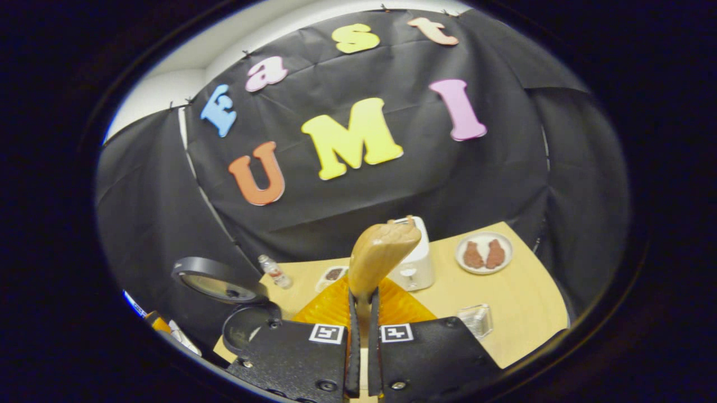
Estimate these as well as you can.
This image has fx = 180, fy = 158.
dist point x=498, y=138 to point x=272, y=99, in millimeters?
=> I get 1064 millimeters.
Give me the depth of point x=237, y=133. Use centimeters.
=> Close to 69.5 centimeters.
